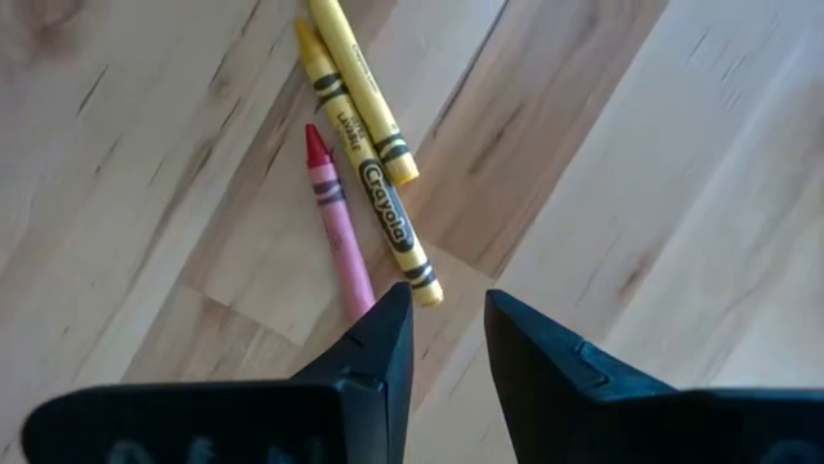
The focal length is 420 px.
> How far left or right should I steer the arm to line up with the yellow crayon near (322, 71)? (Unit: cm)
Left: 4 centimeters.
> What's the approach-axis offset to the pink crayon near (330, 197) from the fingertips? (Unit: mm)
26 millimeters.
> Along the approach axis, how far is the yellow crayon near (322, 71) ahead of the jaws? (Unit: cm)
3 centimeters.
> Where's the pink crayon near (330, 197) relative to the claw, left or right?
Left.
